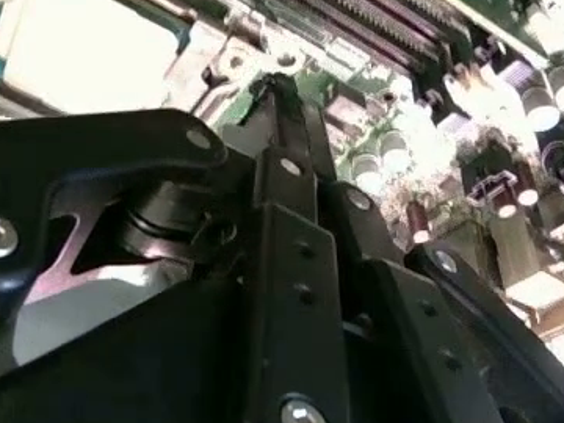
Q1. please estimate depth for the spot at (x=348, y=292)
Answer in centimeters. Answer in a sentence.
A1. It's roughly 10.7 cm from the lens.

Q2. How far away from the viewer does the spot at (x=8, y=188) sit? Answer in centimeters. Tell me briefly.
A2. Estimated at 8.0 cm.

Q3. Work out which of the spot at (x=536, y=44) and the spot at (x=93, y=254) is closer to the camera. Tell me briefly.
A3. Looks like the spot at (x=93, y=254).

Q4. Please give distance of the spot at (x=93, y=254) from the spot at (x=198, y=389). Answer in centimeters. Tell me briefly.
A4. Roughly 4.3 cm in a straight line.

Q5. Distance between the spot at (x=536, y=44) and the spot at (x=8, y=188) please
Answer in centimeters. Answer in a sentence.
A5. They're about 11.0 cm apart.

